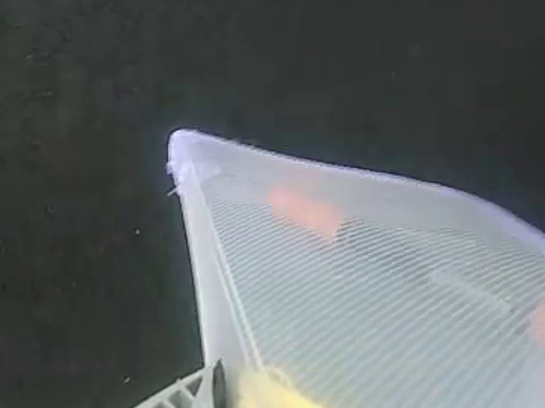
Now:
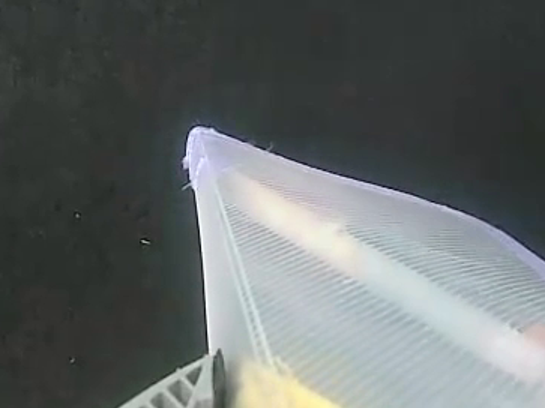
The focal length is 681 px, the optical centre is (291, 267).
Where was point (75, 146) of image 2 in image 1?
[138, 161]
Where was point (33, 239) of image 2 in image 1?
[93, 254]
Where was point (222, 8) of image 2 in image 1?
[291, 22]
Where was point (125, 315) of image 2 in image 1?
[182, 335]
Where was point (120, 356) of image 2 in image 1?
[176, 377]
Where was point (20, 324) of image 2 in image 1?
[76, 341]
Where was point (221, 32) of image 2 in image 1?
[289, 47]
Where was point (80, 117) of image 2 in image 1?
[143, 132]
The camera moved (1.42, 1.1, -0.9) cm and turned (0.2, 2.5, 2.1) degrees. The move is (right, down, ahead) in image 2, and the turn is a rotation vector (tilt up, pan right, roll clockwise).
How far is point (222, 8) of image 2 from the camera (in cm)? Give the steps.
Same point in image 1: (291, 22)
Lens distortion: small
Without the rotation = (291, 22) rotated by (-0.2, -2.5, -2.1) degrees = (252, 25)
Parallax in x = 252 - 222 = 30 px
Pixels from centre = 252 - 291 = -39 px
Depth = (focal length * move right - pixels from centre * move ahead) / parallax = (681 * 1.42 - (-39) * (-0.9)) / 30 = (967.02 - 35.1) / 30 = 931.92 / 30 = 31.1 cm
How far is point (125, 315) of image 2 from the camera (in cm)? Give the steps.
Same point in image 1: (182, 335)
Lens distortion: small
Without the rotation = (182, 335) rotated by (-0.2, -2.5, -2.1) degrees = (154, 342)
Parallax in x = 154 - 125 = 29 px
Pixels from centre = 154 - 291 = -137 px
Depth = (focal length * move right - pixels from centre * move ahead) / parallax = (681 * 1.42 - (-137) * (-0.9)) / 29 = (967.02 - 123.3) / 29 = 843.72 / 29 = 29.1 cm
